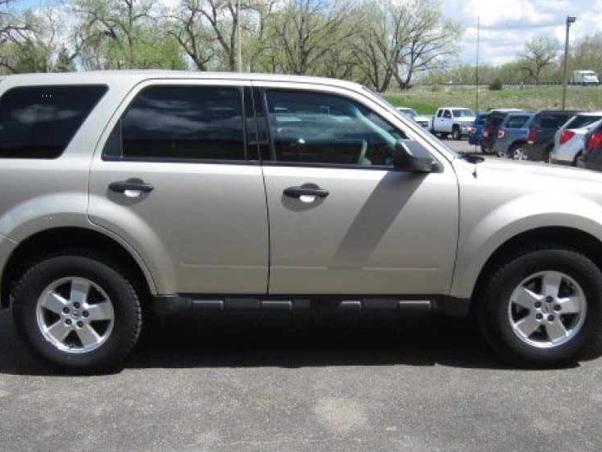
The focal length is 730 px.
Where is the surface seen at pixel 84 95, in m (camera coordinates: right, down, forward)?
(-1.38, -0.83, 4.66)

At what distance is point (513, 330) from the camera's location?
185 inches

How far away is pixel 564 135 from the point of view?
17.0m

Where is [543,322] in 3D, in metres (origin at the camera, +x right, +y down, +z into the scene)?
(1.58, 0.63, 4.71)

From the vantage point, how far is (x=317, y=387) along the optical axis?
4449mm

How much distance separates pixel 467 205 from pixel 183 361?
215 centimetres

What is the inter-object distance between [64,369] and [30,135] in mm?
1510

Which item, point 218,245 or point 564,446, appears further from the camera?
point 218,245

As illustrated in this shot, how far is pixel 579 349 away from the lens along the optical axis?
4721mm

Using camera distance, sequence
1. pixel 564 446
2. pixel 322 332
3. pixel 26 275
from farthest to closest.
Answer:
pixel 322 332 → pixel 26 275 → pixel 564 446

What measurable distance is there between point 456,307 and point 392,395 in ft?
2.56

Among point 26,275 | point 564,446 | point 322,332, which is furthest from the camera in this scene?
point 322,332

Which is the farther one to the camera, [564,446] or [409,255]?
[409,255]

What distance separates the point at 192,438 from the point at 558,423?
1977 mm

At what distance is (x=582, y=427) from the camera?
12.8 ft

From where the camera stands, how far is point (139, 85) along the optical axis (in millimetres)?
4674

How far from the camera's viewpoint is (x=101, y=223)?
449 centimetres

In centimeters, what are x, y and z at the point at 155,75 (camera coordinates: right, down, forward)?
(-95, -98, 475)

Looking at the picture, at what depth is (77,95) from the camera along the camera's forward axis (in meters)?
4.66

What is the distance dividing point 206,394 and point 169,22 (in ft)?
185

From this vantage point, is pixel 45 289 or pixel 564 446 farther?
pixel 45 289

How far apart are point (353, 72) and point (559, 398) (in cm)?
6959

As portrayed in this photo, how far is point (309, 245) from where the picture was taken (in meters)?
4.58
